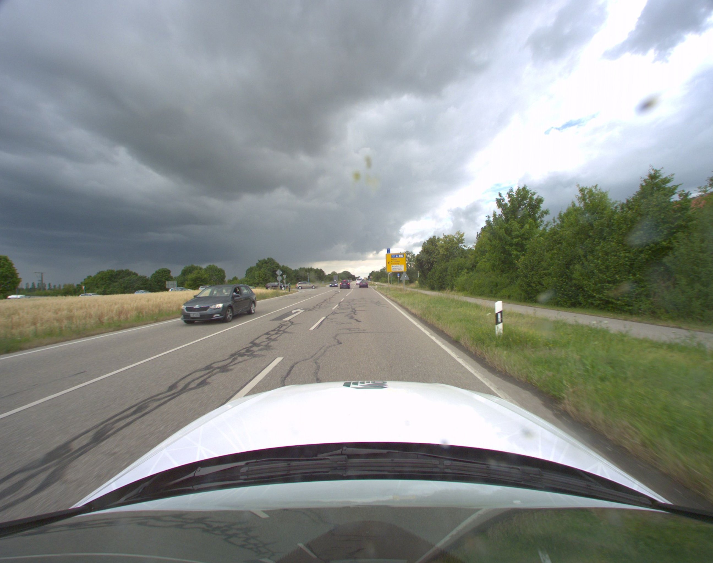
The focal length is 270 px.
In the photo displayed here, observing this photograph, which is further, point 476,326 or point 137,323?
point 137,323

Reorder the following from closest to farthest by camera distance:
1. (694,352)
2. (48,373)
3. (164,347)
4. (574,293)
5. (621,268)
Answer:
(694,352) < (48,373) < (164,347) < (621,268) < (574,293)

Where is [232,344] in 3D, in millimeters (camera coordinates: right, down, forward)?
(-3099, 1535, 6419)

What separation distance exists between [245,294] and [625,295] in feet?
50.2

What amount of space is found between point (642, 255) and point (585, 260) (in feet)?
7.70

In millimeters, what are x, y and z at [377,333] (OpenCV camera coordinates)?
(457, 1493, 7487)

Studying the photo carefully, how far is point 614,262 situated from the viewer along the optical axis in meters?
10.4

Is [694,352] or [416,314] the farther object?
[416,314]

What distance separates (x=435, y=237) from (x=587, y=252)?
32.0 meters

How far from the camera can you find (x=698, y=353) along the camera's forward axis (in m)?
4.20

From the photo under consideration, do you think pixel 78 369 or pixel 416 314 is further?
pixel 416 314

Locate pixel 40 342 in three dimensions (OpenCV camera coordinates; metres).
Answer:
(-8.64, 1.66, 7.17)

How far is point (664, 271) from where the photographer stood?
9638mm

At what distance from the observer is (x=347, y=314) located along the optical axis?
11.9m

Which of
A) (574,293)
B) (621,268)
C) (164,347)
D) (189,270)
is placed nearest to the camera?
(164,347)

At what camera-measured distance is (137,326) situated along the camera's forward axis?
10.1 meters

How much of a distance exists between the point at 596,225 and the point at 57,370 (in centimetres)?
1790

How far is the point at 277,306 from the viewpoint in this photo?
1676 centimetres

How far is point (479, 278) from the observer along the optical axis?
25195 millimetres

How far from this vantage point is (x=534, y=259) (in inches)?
608

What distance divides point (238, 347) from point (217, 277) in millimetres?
80436

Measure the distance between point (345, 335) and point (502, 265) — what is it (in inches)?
845

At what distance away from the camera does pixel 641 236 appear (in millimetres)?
9925
